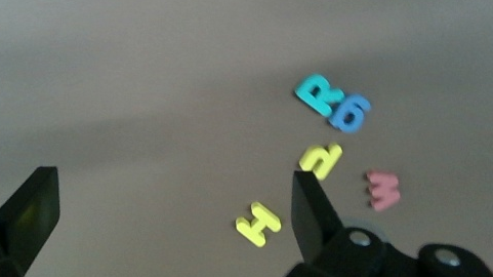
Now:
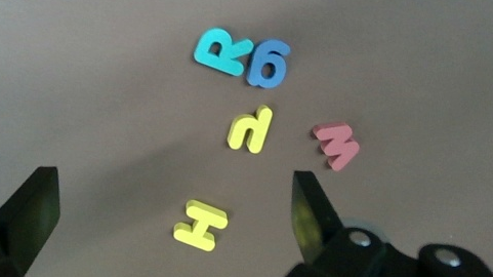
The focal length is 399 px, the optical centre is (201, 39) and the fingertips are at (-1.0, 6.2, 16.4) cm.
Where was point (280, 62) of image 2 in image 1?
[359, 114]
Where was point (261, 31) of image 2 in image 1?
[352, 86]
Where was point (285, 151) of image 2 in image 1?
[341, 184]
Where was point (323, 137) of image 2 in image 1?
[374, 181]
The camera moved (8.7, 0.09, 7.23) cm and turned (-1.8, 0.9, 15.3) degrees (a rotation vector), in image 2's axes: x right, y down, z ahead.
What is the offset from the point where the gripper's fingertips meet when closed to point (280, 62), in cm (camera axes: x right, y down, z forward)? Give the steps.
Match in image 1: (359, 114)
Lens distortion: small
Corrected for the turn = (359, 114) rotated by (1.8, -0.9, -15.3) degrees = (364, 58)
Disparity in x = 364 − 280 = 84 px
Pixels from centre = 364 − 201 = 163 px
Depth = (focal length × move right − pixels from centre × move ahead) / disparity = (399 × 8.7 − 163 × 7.23) / 84 = (3471.3 − 1178.49) / 84 = 2292.81 / 84 = 27.3 cm
Right of the camera = (x − centre x) × depth / focal length = (280 − 201) × 27.3 / 399 = 5.4 cm
Down from the camera = (y − centre y) × depth / focal length = (62 − 39) × 27.3 / 399 = 1.6 cm
From the fingertips = (right, down, depth) − fingertips = (5.4, 1.6, 27.3) − (-1.0, 6.2, 16.4) = (6.4, -4.6, 10.9) cm
Between the fingers? no
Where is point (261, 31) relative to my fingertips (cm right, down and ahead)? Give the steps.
Match in image 1: (352, 86)
Lens distortion: small
Corrected for the turn = (352, 86) rotated by (1.8, -0.9, -15.3) degrees = (350, 33)
Disparity in x = 350 − 261 = 89 px
Pixels from centre = 350 − 201 = 149 px
Depth = (focal length × move right − pixels from centre × move ahead) / disparity = (399 × 8.7 − 149 × 7.23) / 89 = (3471.3 − 1077.27) / 89 = 2394.03 / 89 = 26.9 cm
Right of the camera = (x − centre x) × depth / focal length = (261 − 201) × 26.9 / 399 = 4.0 cm
Down from the camera = (y − centre y) × depth / focal length = (31 − 39) × 26.9 / 399 = -0.5 cm
From the fingertips = (right, down, depth) − fingertips = (4.0, -0.5, 26.9) − (-1.0, 6.2, 16.4) = (5.0, -6.7, 10.5) cm
Between the fingers? no
